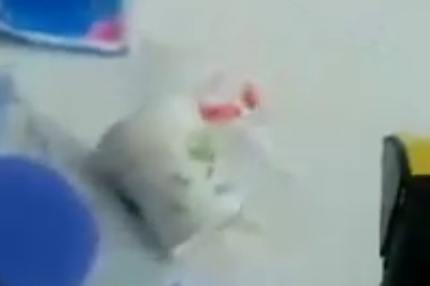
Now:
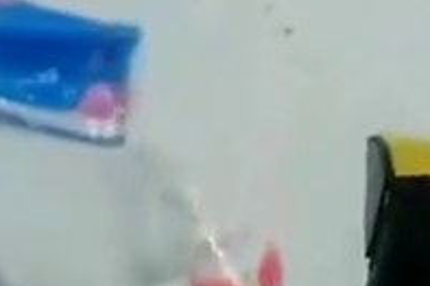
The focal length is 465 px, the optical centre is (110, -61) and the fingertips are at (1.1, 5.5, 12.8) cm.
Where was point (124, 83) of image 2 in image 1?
[121, 15]
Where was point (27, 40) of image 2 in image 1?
out of view
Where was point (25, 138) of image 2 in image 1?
[58, 57]
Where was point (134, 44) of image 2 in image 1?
out of view
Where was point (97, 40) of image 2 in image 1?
out of view
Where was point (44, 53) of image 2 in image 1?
out of view
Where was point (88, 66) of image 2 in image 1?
[92, 4]
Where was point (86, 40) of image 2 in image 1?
out of view
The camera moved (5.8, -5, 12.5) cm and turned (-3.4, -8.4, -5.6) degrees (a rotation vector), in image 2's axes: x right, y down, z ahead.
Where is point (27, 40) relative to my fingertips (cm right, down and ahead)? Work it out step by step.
In image 1: out of view, so can't triangulate
Estimated depth ≈ 30.2 cm
Right of the camera ≈ -5.5 cm
Down from the camera ≈ 6.7 cm
From the fingertips = (right, down, depth) - fingertips = (-5.5, 6.7, 30.2) - (1.1, 5.5, 12.8) = (-6.6, 1.2, 17.4) cm
Would the fingertips close on that exact spot? no
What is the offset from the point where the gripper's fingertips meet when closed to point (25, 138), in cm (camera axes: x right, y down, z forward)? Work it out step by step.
In image 1: (58, 57)
Lens distortion: too large to triangulate
Estimated depth ≈ 26.8 cm
Right of the camera ≈ -5.3 cm
Down from the camera ≈ 12.5 cm
From the fingertips = (right, down, depth) - fingertips = (-5.3, 12.5, 26.8) - (1.1, 5.5, 12.8) = (-6.4, 7.0, 14.0) cm
Would the fingertips close on that exact spot? no
